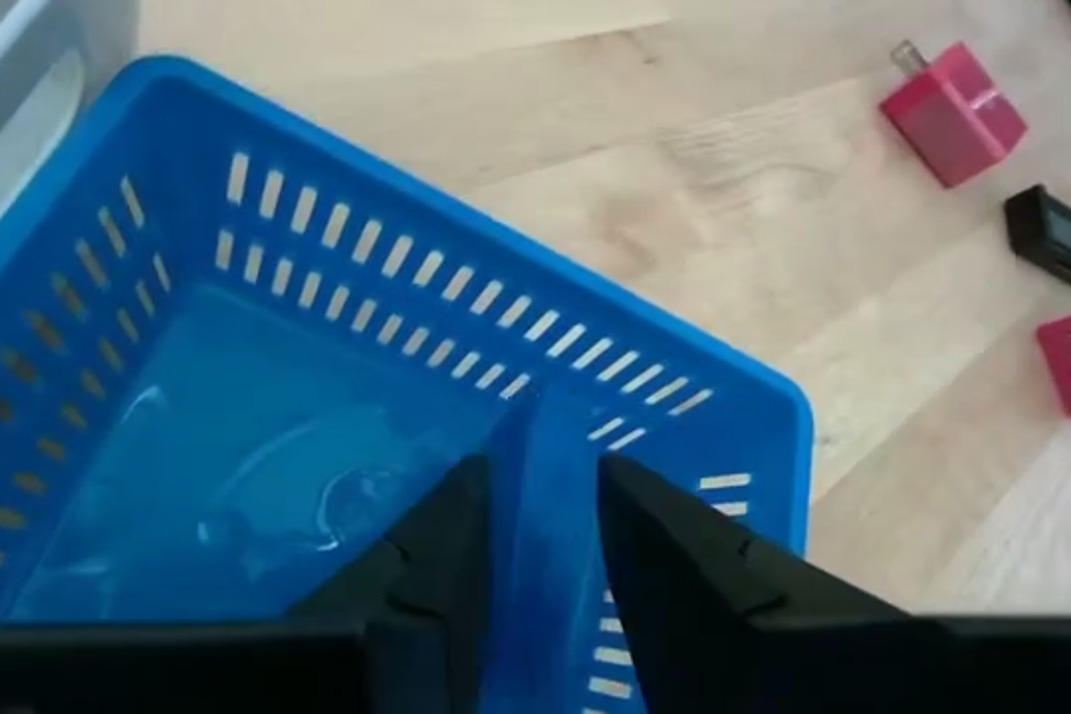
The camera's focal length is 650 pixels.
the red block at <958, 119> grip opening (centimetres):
5
